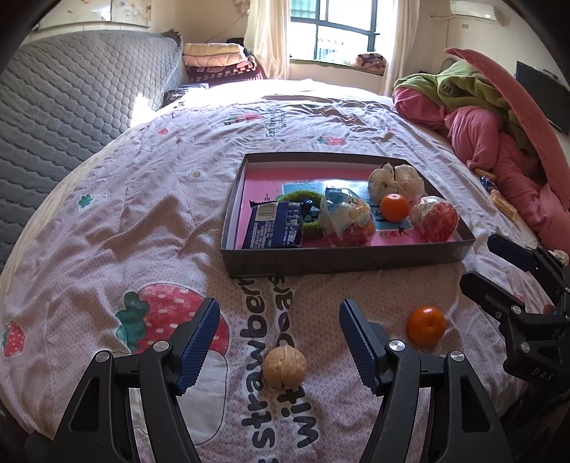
Compare the wrinkled tan walnut located at (285, 367) with the quilted strawberry-print bedspread located at (107, 221): which one is closer to the camera?
Looks like the wrinkled tan walnut.
distance camera the surface at (134, 224)
The camera is 25.1 centimetres from the surface at (134, 224).
Depth check: is the translucent bag located at (395, 183) in front of the foil-wrapped egg located at (347, 217) from the camera's point of view?
no
Tell me which of the surface at (356, 323) and the smooth orange tangerine located at (394, 207) sits nearer to the lens.
The surface at (356, 323), it seems.
Please give distance of the wrinkled tan walnut located at (285, 367) from the crinkled blue snack packet located at (273, 224).
Just about 12.6 centimetres.
Is the shallow dark cardboard tray located at (342, 262) less than 40 centimetres away from where the picture was taken?
yes
Range to the crinkled blue snack packet located at (273, 224)?
That's 20.7 centimetres.
